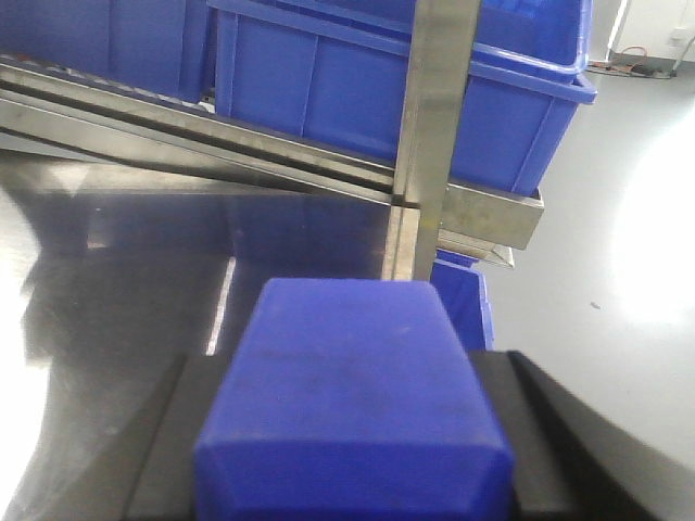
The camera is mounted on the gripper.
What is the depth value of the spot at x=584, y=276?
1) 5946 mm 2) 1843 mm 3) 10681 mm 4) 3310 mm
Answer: 2
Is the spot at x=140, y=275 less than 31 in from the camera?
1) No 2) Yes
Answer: 2
